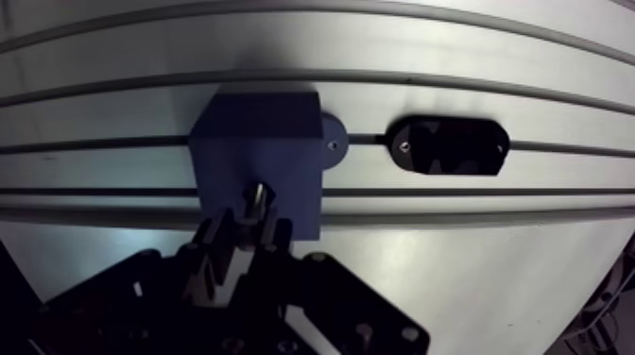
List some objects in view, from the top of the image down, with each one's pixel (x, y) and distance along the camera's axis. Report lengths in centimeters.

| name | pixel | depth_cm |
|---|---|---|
| black plastic part | [275, 140] | 19.3 |
| black plastic part | [425, 144] | 25.4 |

